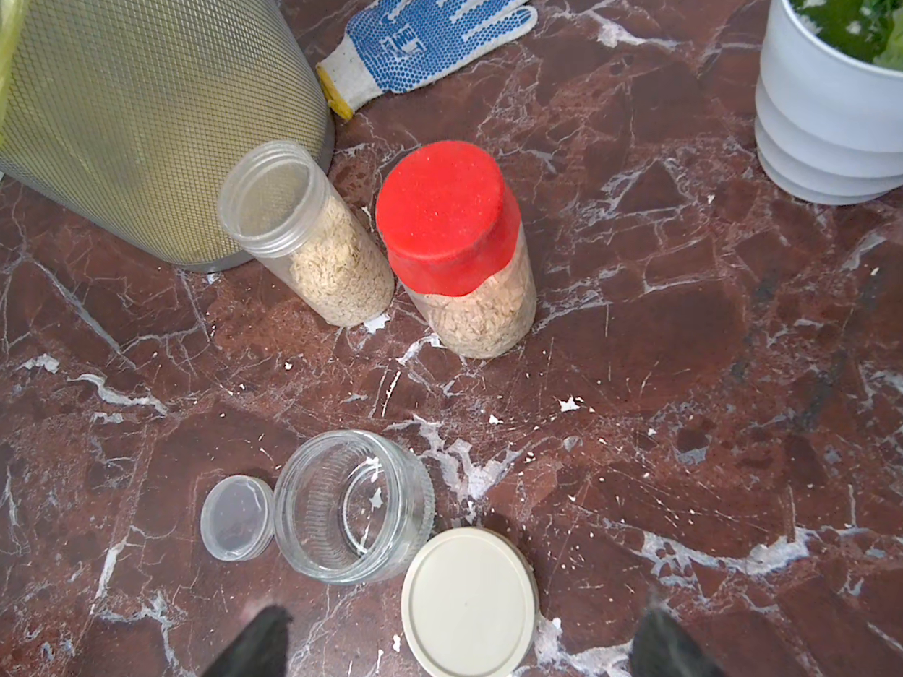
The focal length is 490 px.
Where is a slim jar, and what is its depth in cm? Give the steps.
Pixel: (306, 213)
Endpoints: (273, 272), (345, 203)
Apparent size = sqrt((345 - 273)^2 + (272 - 203)^2) = 100 px
True size: about 6.0 cm
Distance from the camera = focal length * true size / apparent size = 490 * 6.0 / 100 = 29.4 cm
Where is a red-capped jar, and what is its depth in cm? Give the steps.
Pixel: (451, 231)
Endpoints: (395, 273), (523, 229)
Apparent size = sqrt((523 - 395)^2 + (273 - 229)^2) = 135 px
True size: about 6.8 cm
Distance from the camera = focal length * true size / apparent size = 490 * 6.8 / 135 = 24.7 cm
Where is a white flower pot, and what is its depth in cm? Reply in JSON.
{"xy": [856, 126], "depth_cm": 23.9}
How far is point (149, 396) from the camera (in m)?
0.416
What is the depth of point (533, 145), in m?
0.391
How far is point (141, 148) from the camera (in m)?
0.314
